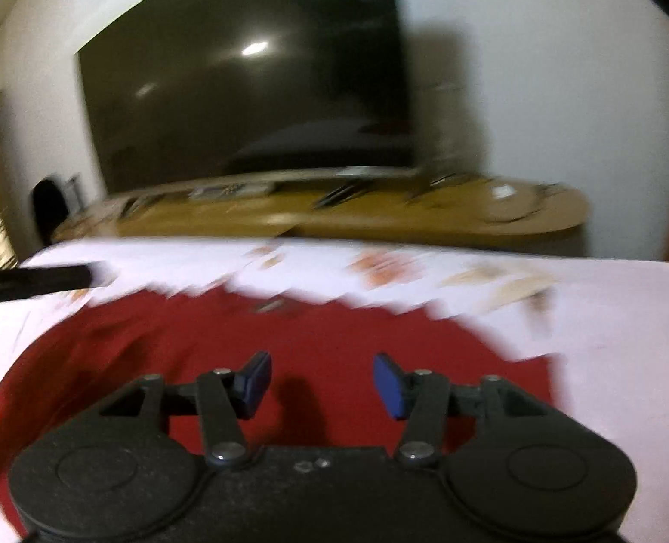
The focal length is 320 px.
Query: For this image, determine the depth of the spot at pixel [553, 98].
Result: 67.7cm
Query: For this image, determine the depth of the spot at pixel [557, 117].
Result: 70.3cm
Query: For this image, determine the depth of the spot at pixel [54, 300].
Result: 32.4cm
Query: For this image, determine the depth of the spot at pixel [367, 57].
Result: 60.4cm
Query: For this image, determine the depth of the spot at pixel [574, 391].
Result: 15.5cm
